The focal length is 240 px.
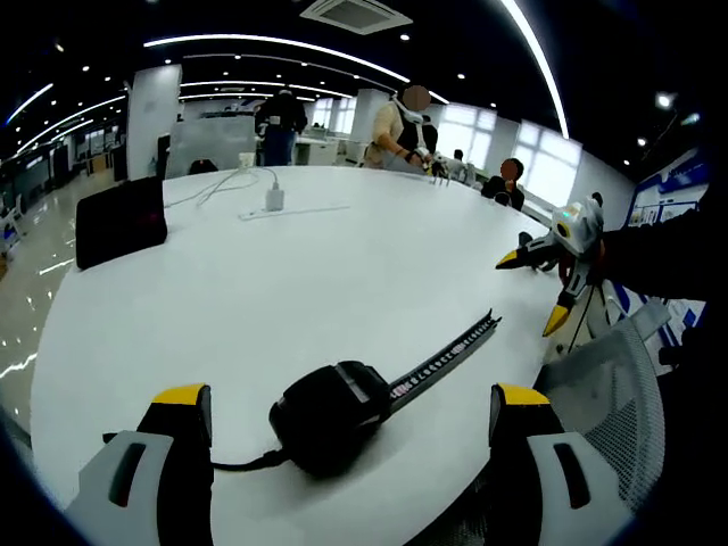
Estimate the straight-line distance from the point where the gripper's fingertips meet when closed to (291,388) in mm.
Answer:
45

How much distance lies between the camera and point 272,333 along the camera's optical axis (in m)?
0.26

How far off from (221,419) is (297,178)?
0.90 m

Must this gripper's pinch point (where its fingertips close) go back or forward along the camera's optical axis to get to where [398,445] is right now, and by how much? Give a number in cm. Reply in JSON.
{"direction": "forward", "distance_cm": 6.0}

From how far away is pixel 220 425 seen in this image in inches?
6.11

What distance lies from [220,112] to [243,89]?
893 millimetres

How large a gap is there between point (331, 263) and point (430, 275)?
7.12 inches

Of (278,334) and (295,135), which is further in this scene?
(295,135)

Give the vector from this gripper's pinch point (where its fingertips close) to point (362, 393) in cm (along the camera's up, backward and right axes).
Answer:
(-0.8, -1.2, -0.2)

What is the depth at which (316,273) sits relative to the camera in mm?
371

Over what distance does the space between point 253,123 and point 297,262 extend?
1.05 m

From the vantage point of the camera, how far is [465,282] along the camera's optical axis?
436mm

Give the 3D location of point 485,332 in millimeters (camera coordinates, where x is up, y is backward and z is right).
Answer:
(-78, -300, 177)

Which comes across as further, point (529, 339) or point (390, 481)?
point (529, 339)

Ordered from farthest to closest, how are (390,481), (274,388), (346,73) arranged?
(346,73) > (274,388) > (390,481)

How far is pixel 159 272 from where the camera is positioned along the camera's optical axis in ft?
0.96

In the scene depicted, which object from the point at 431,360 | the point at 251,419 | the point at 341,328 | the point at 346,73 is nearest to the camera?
the point at 251,419

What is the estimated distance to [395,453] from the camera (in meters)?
0.17

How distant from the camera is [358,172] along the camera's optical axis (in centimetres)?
121.5

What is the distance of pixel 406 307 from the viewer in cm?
34.1

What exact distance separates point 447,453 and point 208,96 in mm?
7678

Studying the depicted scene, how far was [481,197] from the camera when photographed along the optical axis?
1.53 metres

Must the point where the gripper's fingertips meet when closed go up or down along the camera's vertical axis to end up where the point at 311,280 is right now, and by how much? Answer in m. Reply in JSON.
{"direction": "up", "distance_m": 0.054}

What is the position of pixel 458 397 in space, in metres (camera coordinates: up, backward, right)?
(-0.132, -0.225, 0.109)

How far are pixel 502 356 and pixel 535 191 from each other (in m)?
5.21

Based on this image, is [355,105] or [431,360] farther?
[355,105]

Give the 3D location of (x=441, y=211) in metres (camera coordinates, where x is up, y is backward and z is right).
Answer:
(0.250, -0.852, 0.312)
